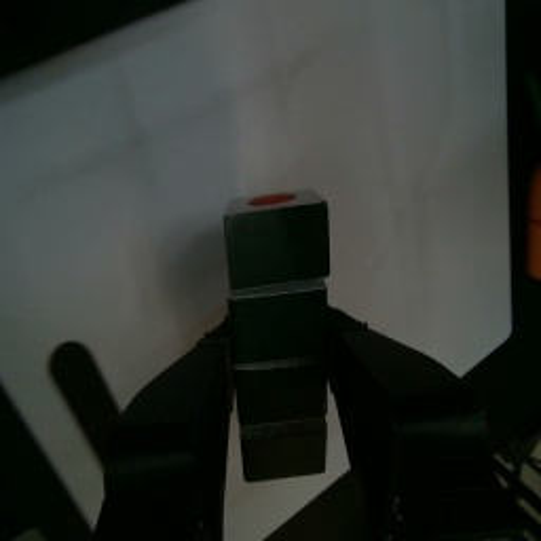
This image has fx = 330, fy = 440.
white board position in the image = 127,233
